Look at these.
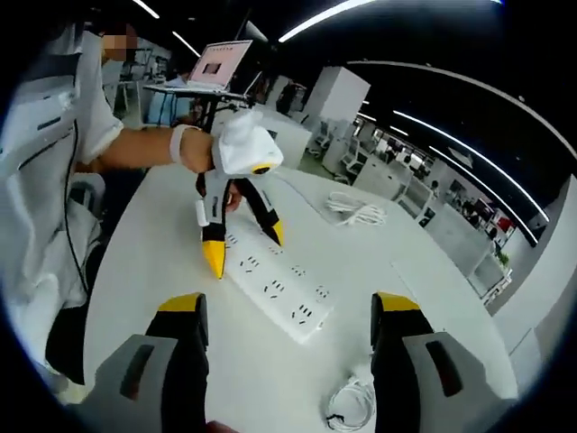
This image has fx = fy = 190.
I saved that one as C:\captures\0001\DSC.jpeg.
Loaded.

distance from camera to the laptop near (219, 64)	57.6 centimeters
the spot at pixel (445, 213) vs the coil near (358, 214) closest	the coil near (358, 214)
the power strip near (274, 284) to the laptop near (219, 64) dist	84.3 centimeters
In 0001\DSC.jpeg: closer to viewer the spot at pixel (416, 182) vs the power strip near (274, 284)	the power strip near (274, 284)
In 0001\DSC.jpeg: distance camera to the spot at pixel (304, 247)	35.5 centimeters
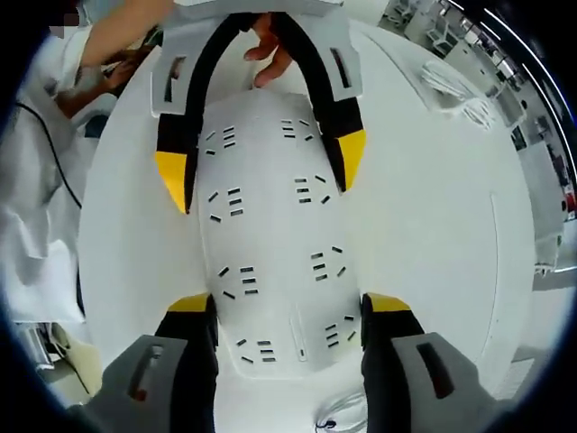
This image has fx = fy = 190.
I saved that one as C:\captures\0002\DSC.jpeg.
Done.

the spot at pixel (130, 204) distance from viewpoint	12.4 centimeters
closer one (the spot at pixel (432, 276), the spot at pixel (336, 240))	the spot at pixel (336, 240)
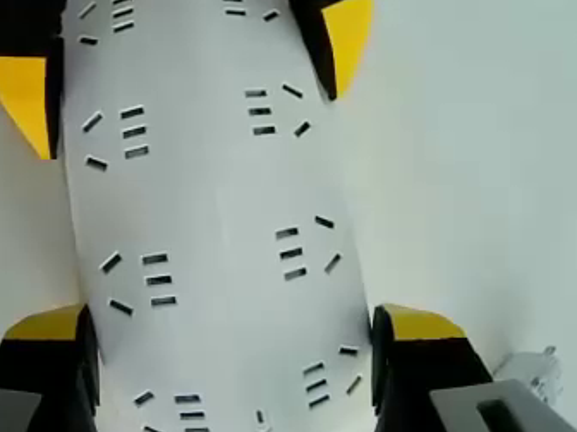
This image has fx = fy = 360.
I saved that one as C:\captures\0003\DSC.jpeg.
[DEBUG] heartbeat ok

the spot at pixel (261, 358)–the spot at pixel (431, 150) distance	11.9 centimeters
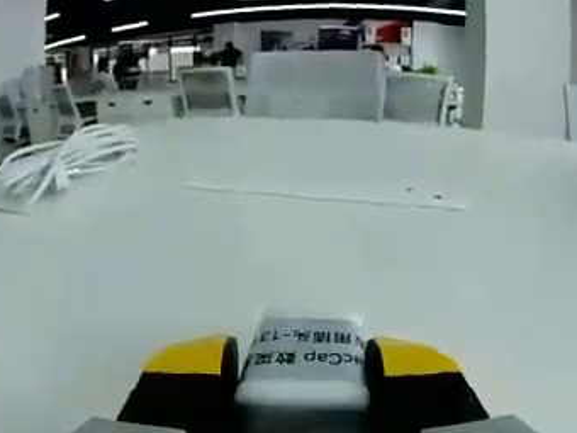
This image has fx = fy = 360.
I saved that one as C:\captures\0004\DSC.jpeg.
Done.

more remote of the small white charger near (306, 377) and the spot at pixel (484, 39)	the spot at pixel (484, 39)
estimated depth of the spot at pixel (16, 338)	14.1 centimeters
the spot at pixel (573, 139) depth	82.9 centimeters
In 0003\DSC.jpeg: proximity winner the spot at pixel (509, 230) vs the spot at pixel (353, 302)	the spot at pixel (353, 302)
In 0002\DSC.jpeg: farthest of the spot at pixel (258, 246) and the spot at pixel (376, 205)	the spot at pixel (376, 205)
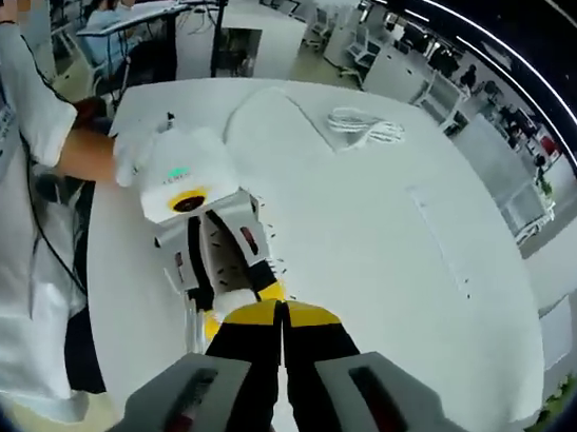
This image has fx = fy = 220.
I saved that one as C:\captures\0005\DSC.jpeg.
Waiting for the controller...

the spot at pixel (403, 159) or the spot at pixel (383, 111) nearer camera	the spot at pixel (403, 159)
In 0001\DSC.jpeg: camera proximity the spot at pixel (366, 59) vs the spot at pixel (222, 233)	the spot at pixel (222, 233)
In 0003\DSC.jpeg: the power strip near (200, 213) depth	10.2 centimeters
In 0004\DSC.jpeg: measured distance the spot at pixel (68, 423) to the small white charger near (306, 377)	10.0 centimeters
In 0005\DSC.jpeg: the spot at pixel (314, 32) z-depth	306.0 centimeters
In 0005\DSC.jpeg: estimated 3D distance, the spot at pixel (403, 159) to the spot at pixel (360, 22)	359.4 centimeters
